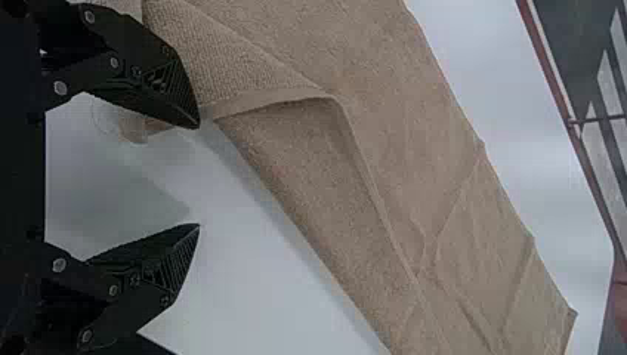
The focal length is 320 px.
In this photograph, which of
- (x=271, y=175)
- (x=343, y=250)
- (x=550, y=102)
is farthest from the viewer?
(x=550, y=102)

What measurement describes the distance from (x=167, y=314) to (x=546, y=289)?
1.840 feet

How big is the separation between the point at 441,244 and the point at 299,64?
24.2 centimetres

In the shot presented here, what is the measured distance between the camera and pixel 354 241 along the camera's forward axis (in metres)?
0.271

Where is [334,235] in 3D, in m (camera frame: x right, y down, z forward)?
(0.017, 0.048, 0.260)

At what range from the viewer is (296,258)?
243 millimetres

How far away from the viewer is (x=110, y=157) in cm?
17.6

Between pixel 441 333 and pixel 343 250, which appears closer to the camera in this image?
pixel 343 250

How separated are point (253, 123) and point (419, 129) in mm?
182

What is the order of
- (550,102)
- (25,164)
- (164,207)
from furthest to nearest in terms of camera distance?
(550,102), (164,207), (25,164)

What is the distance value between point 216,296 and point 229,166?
0.086 metres

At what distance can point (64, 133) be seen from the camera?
6.49 inches

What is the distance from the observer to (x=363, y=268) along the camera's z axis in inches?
10.83

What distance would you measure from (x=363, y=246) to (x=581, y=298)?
1.974 ft

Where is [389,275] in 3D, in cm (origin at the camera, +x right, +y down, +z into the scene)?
(7.0, 9.2, 29.4)

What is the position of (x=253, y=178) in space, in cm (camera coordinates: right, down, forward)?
(-4.2, 0.2, 22.5)

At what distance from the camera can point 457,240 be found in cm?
36.6

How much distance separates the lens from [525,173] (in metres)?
0.479

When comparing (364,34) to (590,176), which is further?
(590,176)

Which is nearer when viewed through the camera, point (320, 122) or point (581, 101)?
point (320, 122)

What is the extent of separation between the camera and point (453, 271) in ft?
1.181

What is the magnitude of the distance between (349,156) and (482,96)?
24.8 centimetres

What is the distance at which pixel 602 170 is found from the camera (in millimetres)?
3469
